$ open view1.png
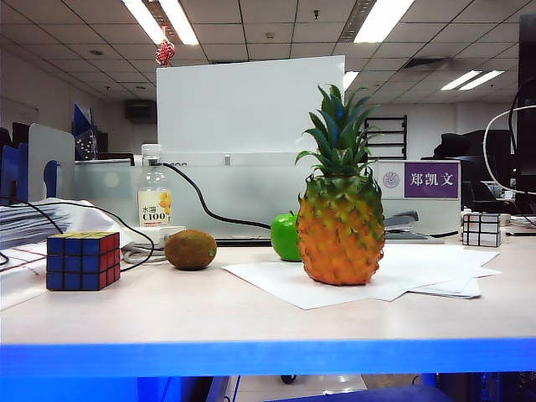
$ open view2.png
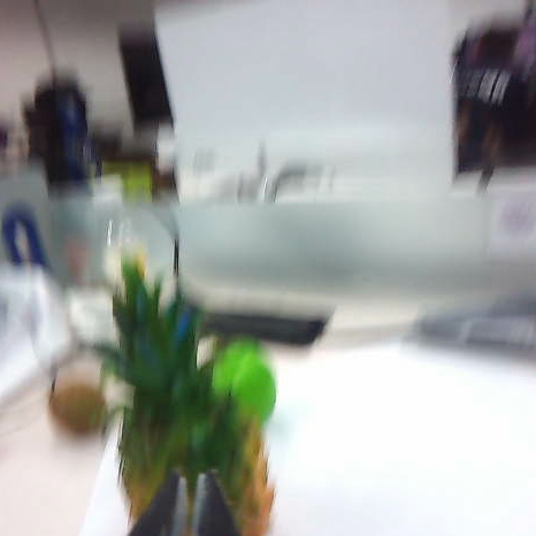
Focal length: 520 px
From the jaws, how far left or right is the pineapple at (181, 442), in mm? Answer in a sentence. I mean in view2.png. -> The left/right gap between the gripper fingers and the pineapple at (181, 442) measures 28 mm left.
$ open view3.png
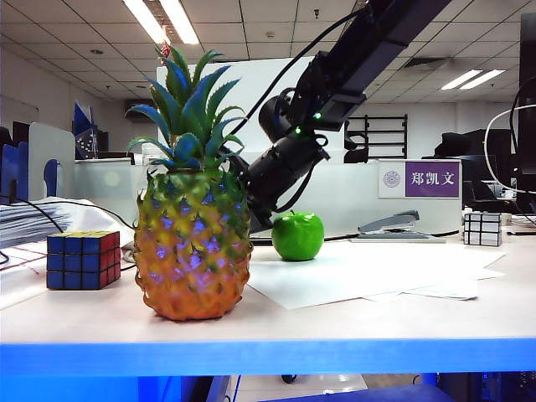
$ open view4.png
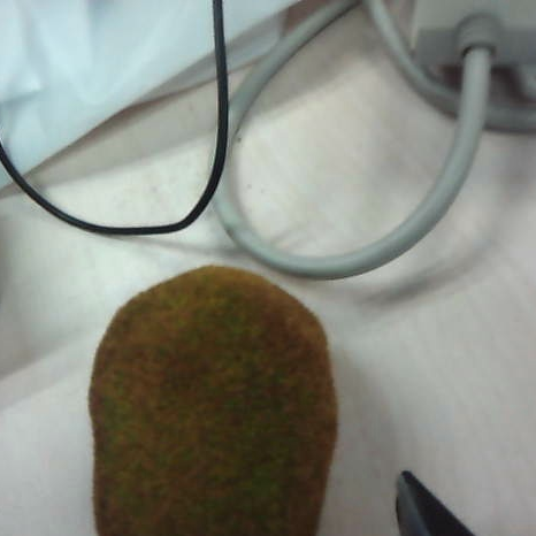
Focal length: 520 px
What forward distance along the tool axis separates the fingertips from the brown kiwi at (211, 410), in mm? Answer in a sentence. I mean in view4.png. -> The approach depth from the fingertips to the brown kiwi at (211, 410) is about 9 mm.
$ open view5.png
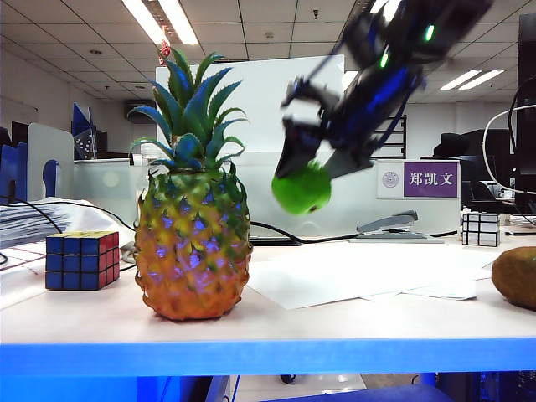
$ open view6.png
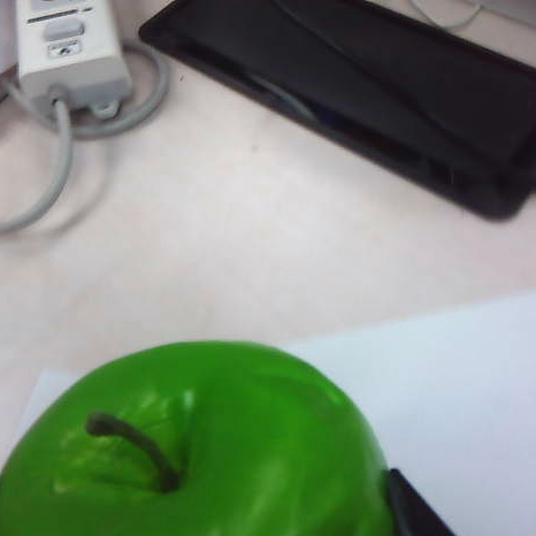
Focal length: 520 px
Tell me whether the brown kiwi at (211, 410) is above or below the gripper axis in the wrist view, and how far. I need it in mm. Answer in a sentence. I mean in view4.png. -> In the wrist camera image, the vertical offset of the brown kiwi at (211, 410) from the gripper's pointing line is 8 mm up.
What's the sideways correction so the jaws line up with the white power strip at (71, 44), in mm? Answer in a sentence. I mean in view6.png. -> The side-to-side move that centers the gripper on the white power strip at (71, 44) is 88 mm left.
